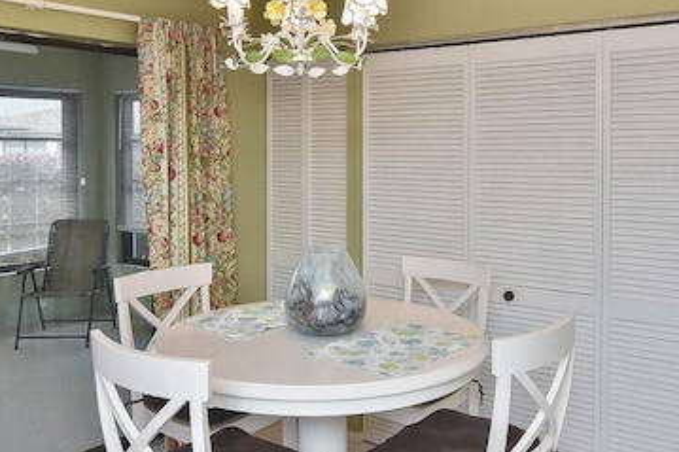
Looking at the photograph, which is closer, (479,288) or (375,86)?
(479,288)

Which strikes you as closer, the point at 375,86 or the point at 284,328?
the point at 284,328

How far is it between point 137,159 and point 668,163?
241 cm

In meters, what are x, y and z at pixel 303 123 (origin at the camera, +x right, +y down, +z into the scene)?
(-0.19, -0.55, 3.84)

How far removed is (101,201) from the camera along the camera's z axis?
3446 millimetres

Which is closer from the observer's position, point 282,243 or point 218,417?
point 218,417

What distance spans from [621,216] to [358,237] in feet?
4.45

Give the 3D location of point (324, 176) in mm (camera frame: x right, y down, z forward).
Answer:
(-76, -259, 3776)

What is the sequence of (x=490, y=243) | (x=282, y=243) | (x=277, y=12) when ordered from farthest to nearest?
(x=282, y=243), (x=490, y=243), (x=277, y=12)

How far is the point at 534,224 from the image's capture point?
3012 mm

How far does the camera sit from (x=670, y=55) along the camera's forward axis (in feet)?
8.67

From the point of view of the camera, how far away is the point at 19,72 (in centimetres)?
310

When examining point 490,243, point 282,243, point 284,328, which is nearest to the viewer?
point 284,328

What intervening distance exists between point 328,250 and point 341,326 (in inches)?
10.4

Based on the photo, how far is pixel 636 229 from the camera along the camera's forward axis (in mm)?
2741

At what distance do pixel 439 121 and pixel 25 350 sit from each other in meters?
2.15

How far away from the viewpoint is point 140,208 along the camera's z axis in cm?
354

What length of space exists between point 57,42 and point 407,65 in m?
1.56

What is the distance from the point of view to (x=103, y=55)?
3.37 metres

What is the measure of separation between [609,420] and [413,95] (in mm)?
1705

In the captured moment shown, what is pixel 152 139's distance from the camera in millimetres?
3359

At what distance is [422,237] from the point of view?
3.38 m

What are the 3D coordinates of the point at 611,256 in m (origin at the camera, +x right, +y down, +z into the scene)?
(1.10, 0.12, 2.80)
